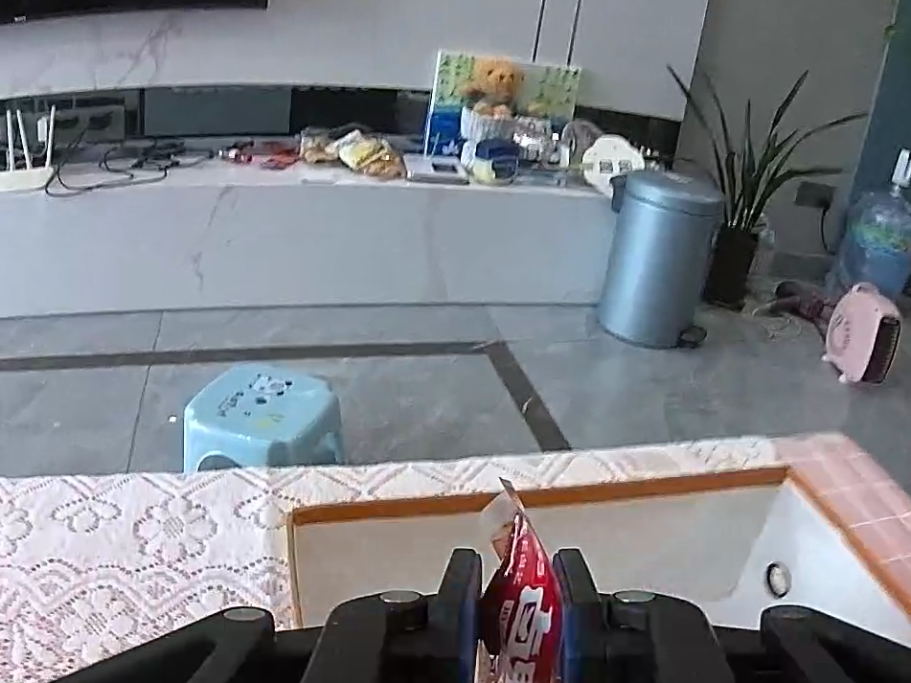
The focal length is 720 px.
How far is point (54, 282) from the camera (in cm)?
136.8
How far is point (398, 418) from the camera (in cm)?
132.5
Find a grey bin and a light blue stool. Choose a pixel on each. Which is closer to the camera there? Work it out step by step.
Grey bin: pixel (672, 213), depth: about 158.3 cm
Light blue stool: pixel (258, 416), depth: about 99.9 cm
Compare the depths: 99.9 < 158.3
Closer: light blue stool
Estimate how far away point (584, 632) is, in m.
0.10
